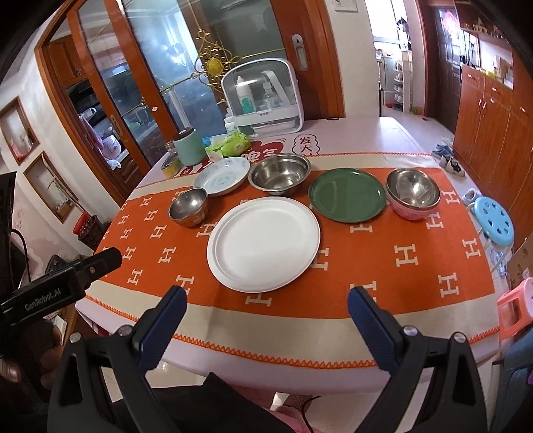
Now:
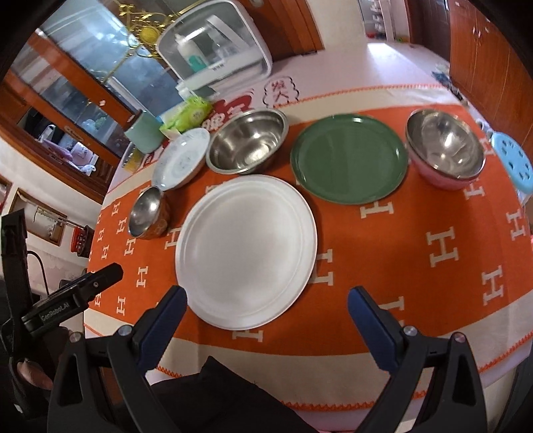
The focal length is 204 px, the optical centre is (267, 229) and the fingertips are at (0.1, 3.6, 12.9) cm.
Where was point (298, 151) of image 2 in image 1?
[314, 186]
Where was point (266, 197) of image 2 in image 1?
[287, 212]
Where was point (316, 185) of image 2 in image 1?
[323, 208]
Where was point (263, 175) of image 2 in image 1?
[287, 198]
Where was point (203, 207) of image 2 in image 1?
[238, 211]
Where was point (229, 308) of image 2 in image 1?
[247, 279]
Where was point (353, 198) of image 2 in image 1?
[347, 219]
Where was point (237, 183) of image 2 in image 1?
[266, 200]
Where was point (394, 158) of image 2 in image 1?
[378, 198]
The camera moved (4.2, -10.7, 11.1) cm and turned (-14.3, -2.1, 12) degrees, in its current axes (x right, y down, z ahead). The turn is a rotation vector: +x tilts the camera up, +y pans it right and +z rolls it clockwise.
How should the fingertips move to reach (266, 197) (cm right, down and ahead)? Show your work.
Same point in image 1: (287, 212)
Lens distortion: small
Without the rotation = (287, 212) rotated by (14.3, 2.1, -12) degrees = (286, 154)
Disparity in y = 154 - 197 = -43 px
Pixels from centre = 154 - 229 = -75 px
Depth = (focal length · move down - pixels from centre · move ahead) / disparity = (204 · (-10.7) - (-75) · 11.1) / (-43) = (-2182.8 - (-832.5)) / (-43) = -1350.3 / (-43) = 31.4 cm
Right of the camera ≈ 0.0 cm
Down from the camera ≈ -5.1 cm
Offset = (right, down, depth) - fingertips = (0.0, -5.1, 31.4) - (0.1, 3.6, 12.9) = (-0.1, -8.7, 18.5) cm
Between the fingers? no
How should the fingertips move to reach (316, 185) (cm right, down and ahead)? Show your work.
Same point in image 1: (323, 208)
Lens distortion: small
Without the rotation = (323, 208) rotated by (14.3, 2.1, -12) degrees = (324, 141)
Disparity in y = 141 - 185 = -44 px
Pixels from centre = 141 - 229 = -88 px
Depth = (focal length · move down - pixels from centre · move ahead) / disparity = (204 · (-10.7) - (-88) · 11.1) / (-44) = (-2182.8 - (-976.8)) / (-44) = -1206 / (-44) = 27.4 cm
Right of the camera ≈ 6.9 cm
Down from the camera ≈ -6.2 cm
Offset = (right, down, depth) - fingertips = (6.9, -6.2, 27.4) - (0.1, 3.6, 12.9) = (6.8, -9.8, 14.5) cm
Between the fingers? no
